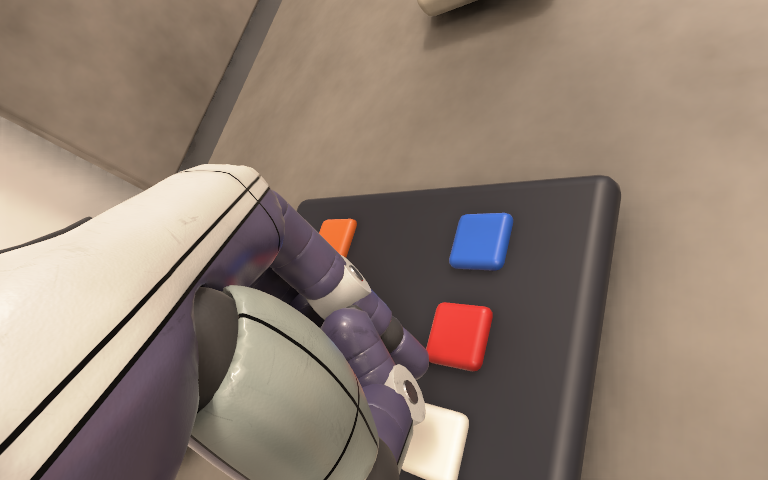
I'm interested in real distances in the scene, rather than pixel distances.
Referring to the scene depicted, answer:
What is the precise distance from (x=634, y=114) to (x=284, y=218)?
0.190 m

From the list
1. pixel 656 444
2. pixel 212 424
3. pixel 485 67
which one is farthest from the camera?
pixel 485 67

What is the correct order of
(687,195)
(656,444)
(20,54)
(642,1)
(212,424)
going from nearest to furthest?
(212,424), (656,444), (687,195), (642,1), (20,54)

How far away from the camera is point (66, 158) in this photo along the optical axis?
561 mm

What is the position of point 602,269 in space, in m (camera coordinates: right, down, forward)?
(0.086, 0.012, 0.191)

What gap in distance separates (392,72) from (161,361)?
1.156 ft

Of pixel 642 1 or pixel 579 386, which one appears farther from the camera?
pixel 642 1

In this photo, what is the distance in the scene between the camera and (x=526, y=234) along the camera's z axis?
21.4 centimetres

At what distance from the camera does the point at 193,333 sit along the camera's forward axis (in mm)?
74

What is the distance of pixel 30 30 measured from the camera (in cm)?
48.1

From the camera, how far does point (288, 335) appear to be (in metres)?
0.084

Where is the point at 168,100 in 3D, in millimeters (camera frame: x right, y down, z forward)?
(-259, -167, 584)

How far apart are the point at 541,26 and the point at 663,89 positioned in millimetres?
99

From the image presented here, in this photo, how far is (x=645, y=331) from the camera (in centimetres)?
19.3

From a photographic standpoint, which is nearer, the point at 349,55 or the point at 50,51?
the point at 349,55

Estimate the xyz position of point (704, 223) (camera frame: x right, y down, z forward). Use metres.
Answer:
(0.130, -0.007, 0.197)

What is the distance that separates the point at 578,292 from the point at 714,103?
0.111 m

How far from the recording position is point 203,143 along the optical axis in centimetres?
68.7

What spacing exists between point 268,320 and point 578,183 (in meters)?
0.167

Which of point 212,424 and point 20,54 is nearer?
point 212,424

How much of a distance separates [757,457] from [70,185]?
0.646 m

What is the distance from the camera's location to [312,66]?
0.472 meters

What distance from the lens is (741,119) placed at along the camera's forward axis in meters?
0.205
